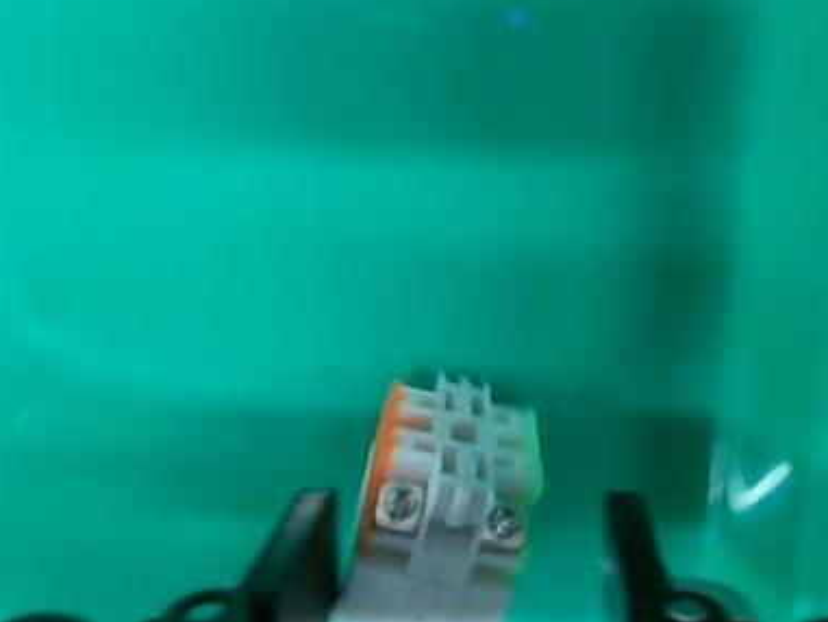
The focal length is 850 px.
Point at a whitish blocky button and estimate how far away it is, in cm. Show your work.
Position in the image: (440, 525)
Edges: (356, 534), (519, 574)
Size in pixels = sqrt((519 - 356)**2 + (574 - 534)**2) = 168 px
Physical size ~ 2.9 cm
Distance from the camera = focal length * physical size / size in pixels = 850 * 2.9 / 168 = 14.7 cm
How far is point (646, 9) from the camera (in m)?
0.151
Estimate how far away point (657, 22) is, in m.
0.152
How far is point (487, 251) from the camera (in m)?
0.169
